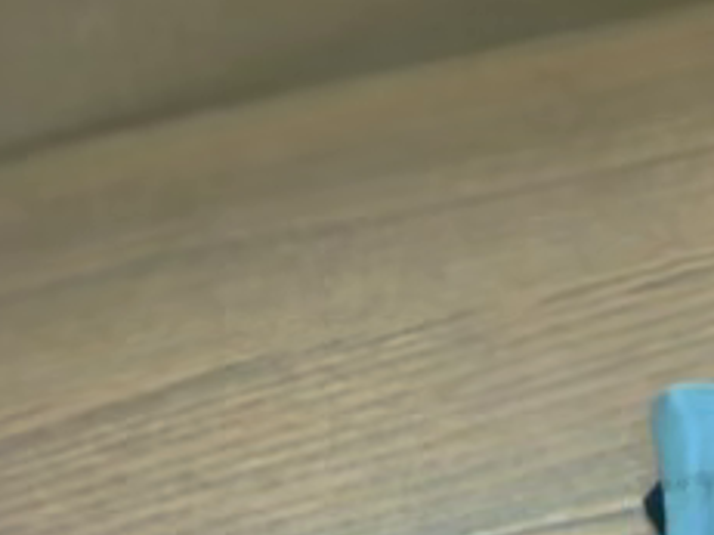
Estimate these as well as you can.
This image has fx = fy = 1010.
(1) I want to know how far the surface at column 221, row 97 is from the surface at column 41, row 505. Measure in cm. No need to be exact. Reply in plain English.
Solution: The distance separating the surface at column 221, row 97 and the surface at column 41, row 505 is roughly 33 cm.
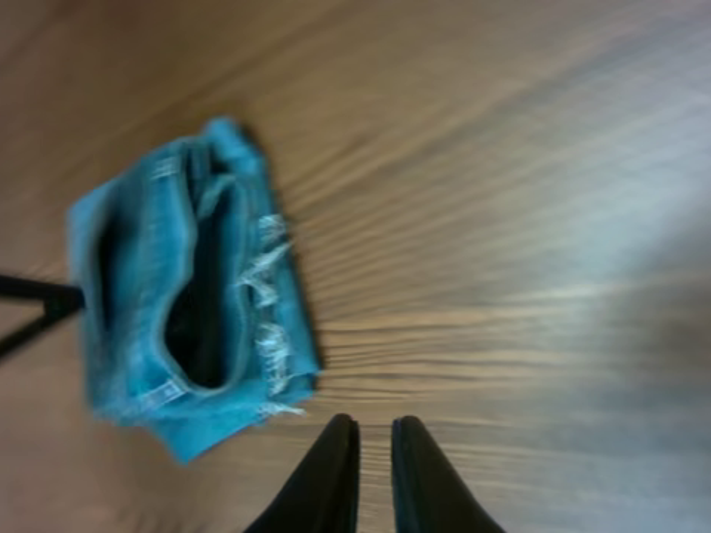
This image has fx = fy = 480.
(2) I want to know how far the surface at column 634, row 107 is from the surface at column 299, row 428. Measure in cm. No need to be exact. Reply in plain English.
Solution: The distance separating the surface at column 634, row 107 and the surface at column 299, row 428 is roughly 30 cm.
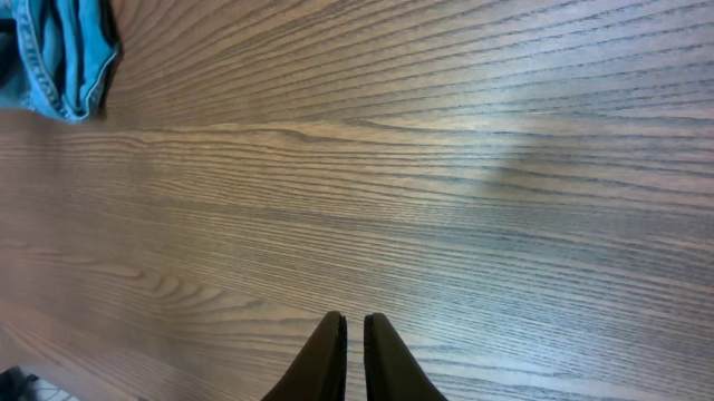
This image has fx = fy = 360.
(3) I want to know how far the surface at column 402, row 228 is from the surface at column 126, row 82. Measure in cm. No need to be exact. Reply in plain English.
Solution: The distance separating the surface at column 402, row 228 and the surface at column 126, row 82 is roughly 32 cm.
